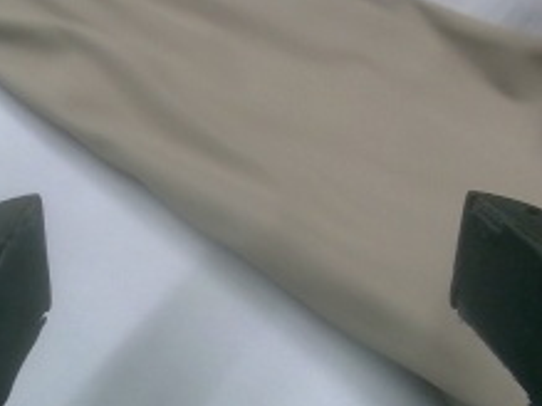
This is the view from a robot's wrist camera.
(1) Give me the depth of the spot at (444, 221).
Solution: Its depth is about 0.193 m.
(2) I need to know which of the spot at (459, 352) and the spot at (283, 142) is farther from the camera.
Solution: The spot at (283, 142) lies farther out.
(3) I'd like the distance from the camera to the spot at (142, 1).
Solution: 0.224 m from the camera.
(4) Which one is more in the foreground, the spot at (117, 362) or the spot at (436, 18)?
Solution: The closer one is the spot at (117, 362).
(5) Give me the depth of the spot at (350, 323).
Solution: Roughly 0.163 m.
(6) What's the spatial distance between the spot at (117, 362) and the spot at (350, 323)?
Solution: The distance is about 0.068 m.
